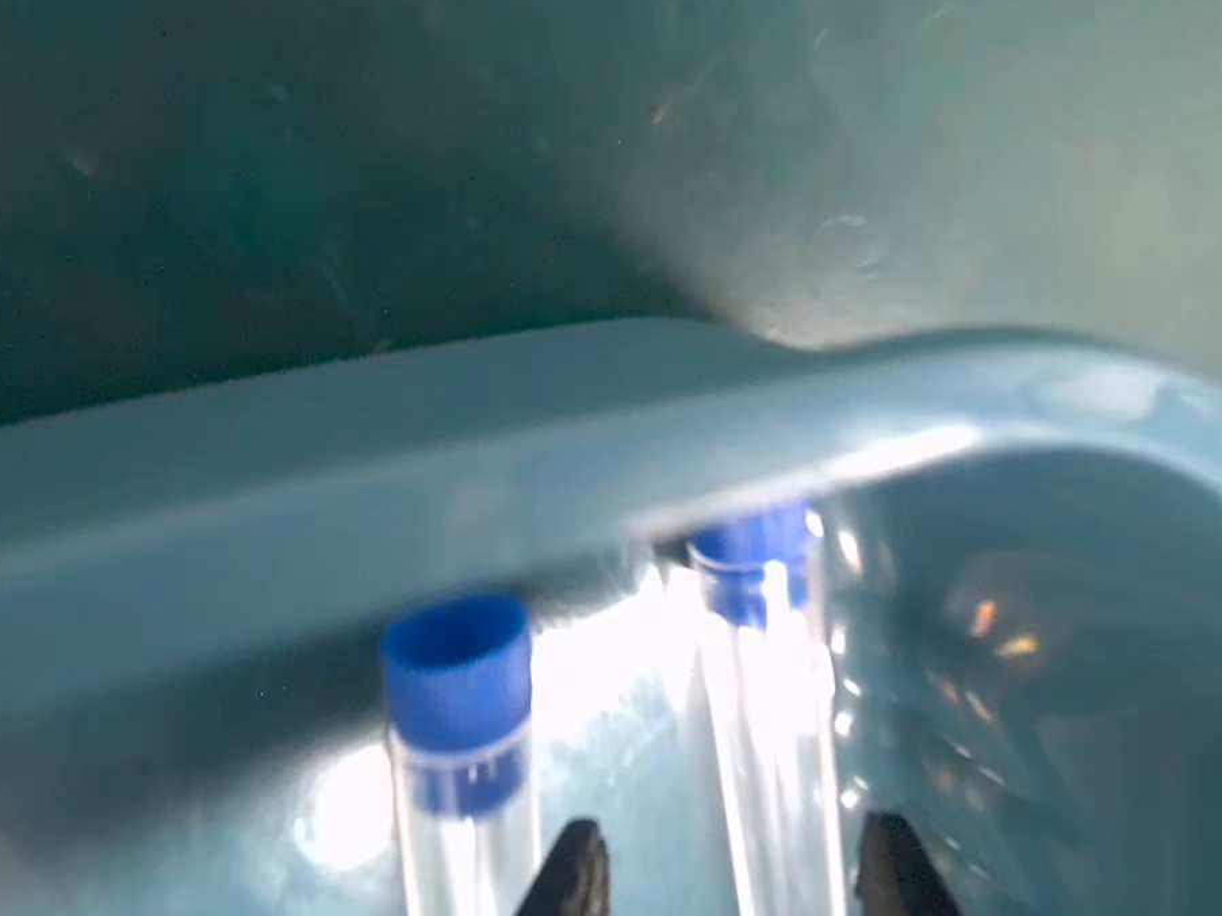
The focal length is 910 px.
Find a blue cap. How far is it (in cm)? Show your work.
Position in the image: (455, 658)
Edge pixels: (385, 682), (530, 666)
Apparent span = sqrt((530 - 385)^2 + (682 - 666)^2) = 146 px
Real span ≈ 1.4 cm
Distance = focal length * real span / apparent span = 910 * 1.4 / 146 = 8.7 cm
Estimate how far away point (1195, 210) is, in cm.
14.7
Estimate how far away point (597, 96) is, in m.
0.100
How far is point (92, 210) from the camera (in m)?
0.082
